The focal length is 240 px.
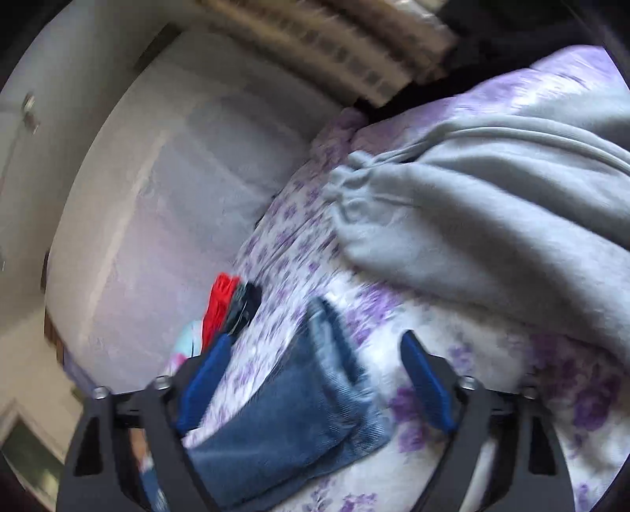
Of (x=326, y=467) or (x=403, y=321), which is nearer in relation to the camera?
(x=326, y=467)

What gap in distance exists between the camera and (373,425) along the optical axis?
0.099m

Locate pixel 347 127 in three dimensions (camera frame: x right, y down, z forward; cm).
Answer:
(9.1, -41.3, 62.1)

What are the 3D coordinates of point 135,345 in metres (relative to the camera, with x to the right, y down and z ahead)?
(-0.896, 0.383, 0.914)

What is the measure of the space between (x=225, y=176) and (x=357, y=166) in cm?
58.6

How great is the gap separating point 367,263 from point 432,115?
13.75 inches

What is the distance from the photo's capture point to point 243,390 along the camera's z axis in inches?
12.17

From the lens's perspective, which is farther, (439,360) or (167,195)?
(167,195)

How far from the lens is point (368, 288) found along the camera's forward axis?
20.7cm

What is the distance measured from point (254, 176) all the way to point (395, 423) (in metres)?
0.817

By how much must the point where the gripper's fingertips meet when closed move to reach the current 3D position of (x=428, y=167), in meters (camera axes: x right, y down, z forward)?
(0.084, -0.113, 0.030)

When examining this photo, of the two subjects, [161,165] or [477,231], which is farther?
[161,165]

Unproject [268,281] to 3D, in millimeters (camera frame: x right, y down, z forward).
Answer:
(-135, 37, 676)

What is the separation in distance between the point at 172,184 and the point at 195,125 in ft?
0.784

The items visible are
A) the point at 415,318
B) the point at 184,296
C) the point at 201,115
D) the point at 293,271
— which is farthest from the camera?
the point at 184,296

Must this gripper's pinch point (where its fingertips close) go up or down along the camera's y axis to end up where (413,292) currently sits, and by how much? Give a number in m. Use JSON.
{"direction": "up", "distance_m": 0.021}

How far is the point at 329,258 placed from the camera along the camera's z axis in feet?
1.200

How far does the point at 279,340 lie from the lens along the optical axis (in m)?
0.330

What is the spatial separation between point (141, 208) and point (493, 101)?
1.117 metres

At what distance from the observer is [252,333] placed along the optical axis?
0.476m

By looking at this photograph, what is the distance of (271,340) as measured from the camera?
359 mm

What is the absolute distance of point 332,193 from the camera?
0.356 m

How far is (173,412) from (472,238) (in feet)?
0.485

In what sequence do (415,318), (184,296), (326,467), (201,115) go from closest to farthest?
(326,467) → (415,318) → (201,115) → (184,296)

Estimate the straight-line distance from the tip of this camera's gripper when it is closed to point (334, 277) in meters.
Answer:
0.164

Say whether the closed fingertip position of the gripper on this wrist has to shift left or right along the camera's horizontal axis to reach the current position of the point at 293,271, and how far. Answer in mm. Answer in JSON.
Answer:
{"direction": "left", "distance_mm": 51}

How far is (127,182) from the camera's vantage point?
0.747 m
